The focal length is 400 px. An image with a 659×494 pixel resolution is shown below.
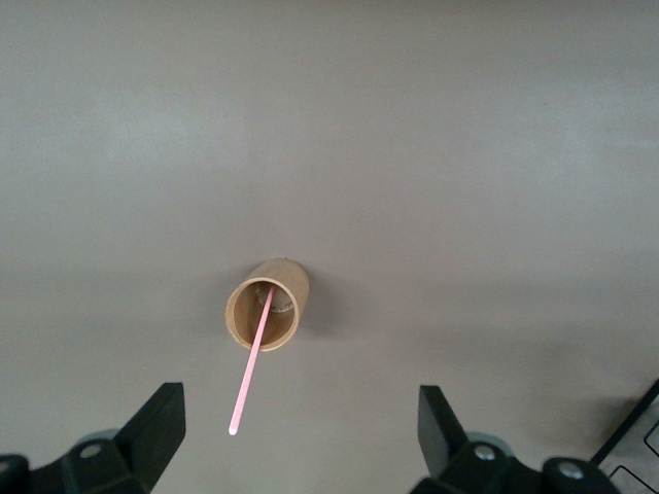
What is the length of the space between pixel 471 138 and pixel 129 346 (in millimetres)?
547

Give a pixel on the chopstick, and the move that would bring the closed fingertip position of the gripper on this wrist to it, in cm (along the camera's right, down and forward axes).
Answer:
(251, 360), offset (-7.0, 5.3, 23.7)

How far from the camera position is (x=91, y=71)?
51.1 cm

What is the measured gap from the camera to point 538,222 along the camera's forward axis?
0.519 metres

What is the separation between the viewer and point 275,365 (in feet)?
1.837

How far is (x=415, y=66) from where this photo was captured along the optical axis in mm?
496

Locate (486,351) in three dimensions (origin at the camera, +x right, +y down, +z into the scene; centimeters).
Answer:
(21.3, 14.2, 54.6)

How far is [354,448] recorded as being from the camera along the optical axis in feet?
1.882

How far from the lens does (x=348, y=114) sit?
50.7 cm

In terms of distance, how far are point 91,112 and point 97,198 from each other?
111 mm

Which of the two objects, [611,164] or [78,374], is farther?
[78,374]

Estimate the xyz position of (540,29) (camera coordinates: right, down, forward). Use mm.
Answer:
(256, -270, 485)

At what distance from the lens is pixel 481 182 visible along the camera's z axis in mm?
514

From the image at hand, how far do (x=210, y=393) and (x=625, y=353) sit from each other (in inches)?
22.85

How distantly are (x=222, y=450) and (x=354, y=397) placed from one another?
0.212m

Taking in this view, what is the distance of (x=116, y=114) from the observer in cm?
51.7

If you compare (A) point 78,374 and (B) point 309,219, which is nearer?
(B) point 309,219
